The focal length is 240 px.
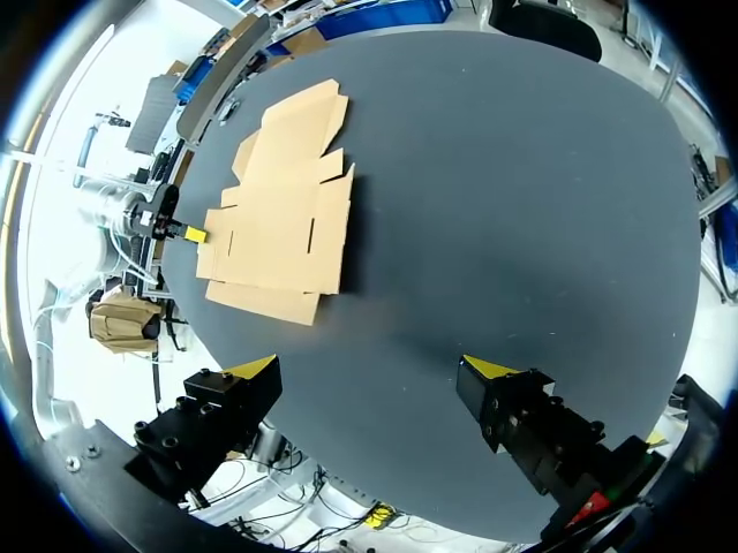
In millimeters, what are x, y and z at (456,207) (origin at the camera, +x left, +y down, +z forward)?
(-80, -66, 215)

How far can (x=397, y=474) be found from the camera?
0.205m

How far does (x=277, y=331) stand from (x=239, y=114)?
23.07 inches

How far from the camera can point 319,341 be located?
0.265 metres

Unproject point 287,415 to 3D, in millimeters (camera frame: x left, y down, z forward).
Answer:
(114, 188, 278)

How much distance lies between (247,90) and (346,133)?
0.546 m

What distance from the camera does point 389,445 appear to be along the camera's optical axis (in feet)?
0.705

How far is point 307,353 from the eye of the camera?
272 millimetres

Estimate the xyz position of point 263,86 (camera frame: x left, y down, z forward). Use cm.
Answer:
(28.6, -50.2, 44.6)

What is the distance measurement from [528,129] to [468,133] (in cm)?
7.0

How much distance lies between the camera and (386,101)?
264 millimetres

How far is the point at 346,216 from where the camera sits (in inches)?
9.99

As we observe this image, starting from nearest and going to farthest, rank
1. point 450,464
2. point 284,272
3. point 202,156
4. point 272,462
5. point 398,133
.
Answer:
point 450,464 → point 398,133 → point 284,272 → point 202,156 → point 272,462

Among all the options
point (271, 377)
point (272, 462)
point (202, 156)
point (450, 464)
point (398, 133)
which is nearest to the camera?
point (271, 377)

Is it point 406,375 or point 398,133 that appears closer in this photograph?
point 406,375

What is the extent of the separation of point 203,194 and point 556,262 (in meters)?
0.682

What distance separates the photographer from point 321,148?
30.0 cm

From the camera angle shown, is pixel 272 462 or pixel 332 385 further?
pixel 272 462

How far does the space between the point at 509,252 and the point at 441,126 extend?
16.0cm

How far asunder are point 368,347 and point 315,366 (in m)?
0.076

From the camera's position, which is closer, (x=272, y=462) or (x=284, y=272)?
(x=284, y=272)

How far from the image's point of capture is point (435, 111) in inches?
9.16

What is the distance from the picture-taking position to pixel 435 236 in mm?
221
